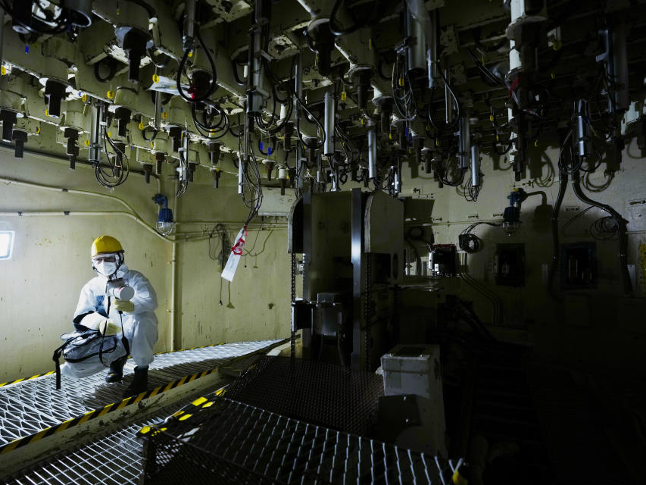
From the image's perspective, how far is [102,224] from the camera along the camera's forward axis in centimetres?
481

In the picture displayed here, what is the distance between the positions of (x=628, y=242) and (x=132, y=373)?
5.73 metres

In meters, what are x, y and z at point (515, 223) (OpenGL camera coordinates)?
(2.69, 0.26, -4.53)

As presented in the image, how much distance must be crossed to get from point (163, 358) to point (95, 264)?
1340 mm

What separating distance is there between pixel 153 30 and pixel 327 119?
1339mm

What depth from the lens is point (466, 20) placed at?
219 centimetres

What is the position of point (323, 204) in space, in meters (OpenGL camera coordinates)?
(0.00, 0.33, -2.81)

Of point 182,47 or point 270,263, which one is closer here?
point 182,47

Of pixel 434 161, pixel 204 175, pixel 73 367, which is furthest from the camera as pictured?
pixel 204 175

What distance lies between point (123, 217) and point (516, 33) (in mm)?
5386

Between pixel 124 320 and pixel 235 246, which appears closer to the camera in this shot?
pixel 124 320

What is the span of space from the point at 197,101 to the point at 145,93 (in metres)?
1.75

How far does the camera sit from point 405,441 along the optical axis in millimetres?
1593

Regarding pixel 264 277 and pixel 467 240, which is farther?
pixel 264 277

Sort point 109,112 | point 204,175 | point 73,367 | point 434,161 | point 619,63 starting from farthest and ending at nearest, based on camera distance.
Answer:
point 204,175 → point 434,161 → point 109,112 → point 73,367 → point 619,63

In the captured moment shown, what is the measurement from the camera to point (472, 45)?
8.55 ft

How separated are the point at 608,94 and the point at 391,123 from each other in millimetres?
1650

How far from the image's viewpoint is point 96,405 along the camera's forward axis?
247 centimetres

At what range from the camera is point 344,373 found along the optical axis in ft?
6.62

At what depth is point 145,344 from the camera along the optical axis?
116 inches

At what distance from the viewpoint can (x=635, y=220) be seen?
3843 millimetres

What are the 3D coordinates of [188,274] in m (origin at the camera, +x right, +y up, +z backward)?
(-2.38, -0.57, -5.74)

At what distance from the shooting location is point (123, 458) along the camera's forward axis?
1.91 meters
